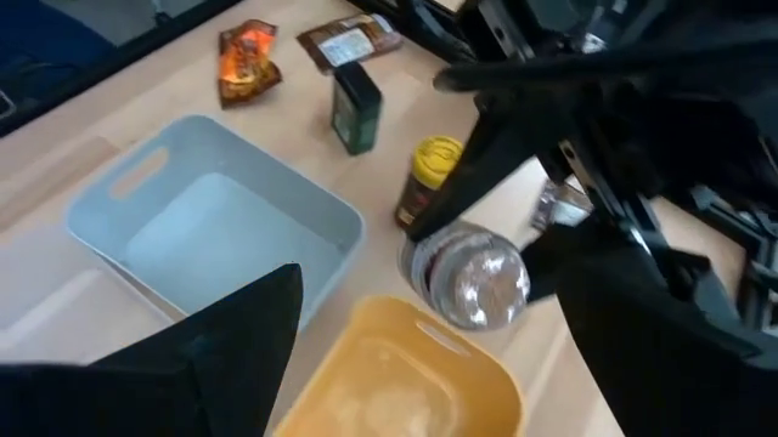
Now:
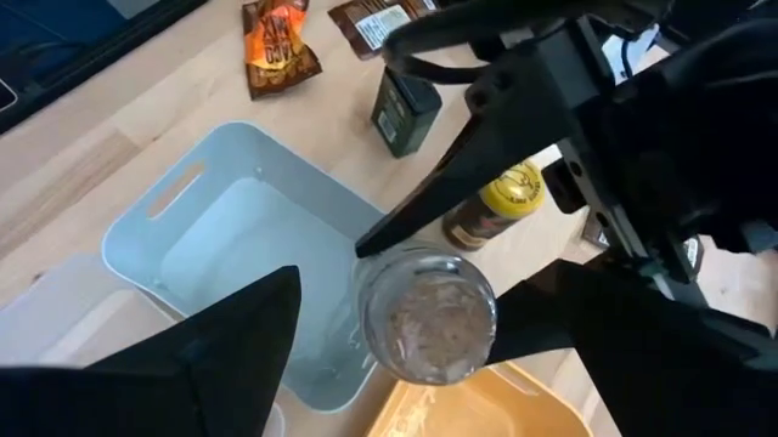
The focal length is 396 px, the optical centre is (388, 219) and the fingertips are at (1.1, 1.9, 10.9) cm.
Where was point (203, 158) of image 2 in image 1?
[167, 146]
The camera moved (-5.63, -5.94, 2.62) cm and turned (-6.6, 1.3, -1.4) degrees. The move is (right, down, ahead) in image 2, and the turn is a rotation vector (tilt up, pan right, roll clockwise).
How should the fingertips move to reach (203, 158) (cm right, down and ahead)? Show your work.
Same point in image 1: (167, 146)
Lens distortion: small
Without the rotation = (167, 146) rotated by (6.6, -1.3, 1.4) degrees = (151, 90)
Shift in y = 90 − 158 = -68 px
Pixels from centre = 90 − 219 = -129 px
Depth = (focal length × move down − pixels from centre × move ahead) / shift = (396 × (-5.94) − (-129) × 2.62) / (-68) = (-2352.24 − (-337.98)) / (-68) = -2014.26 / (-68) = 29.6 cm
Right of the camera = (x − centre x) × depth / focal length = (203 − 388) × 29.6 / 396 = -13.8 cm
Down from the camera = (y − centre y) × depth / focal length = (158 − 219) × 29.6 / 396 = -4.6 cm
Offset = (right, down, depth) − fingertips = (-13.8, -4.6, 29.6) − (1.1, 1.9, 10.9) = (-14.9, -6.5, 18.7) cm
Between the fingers? no
